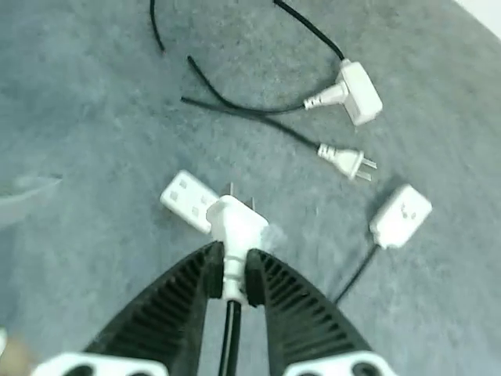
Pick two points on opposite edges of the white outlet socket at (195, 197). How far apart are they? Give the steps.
True size ≈ 3.2 cm
Edges: (181, 217), (205, 185)
Size in pixels = √((205 - 181)² + (217 - 185)²) = 40 px
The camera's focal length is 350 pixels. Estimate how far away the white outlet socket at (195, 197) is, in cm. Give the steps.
Distance = focal length · true size / size in pixels = 350 · 3.2 / 40 = 28.0 cm
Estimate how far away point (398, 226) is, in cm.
29.3
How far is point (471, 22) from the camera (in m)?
0.36
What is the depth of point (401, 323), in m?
0.30
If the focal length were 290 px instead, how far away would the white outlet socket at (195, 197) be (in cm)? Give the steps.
Distance = focal length · true size / size in pixels = 290 · 3.2 / 40 = 23.2 cm
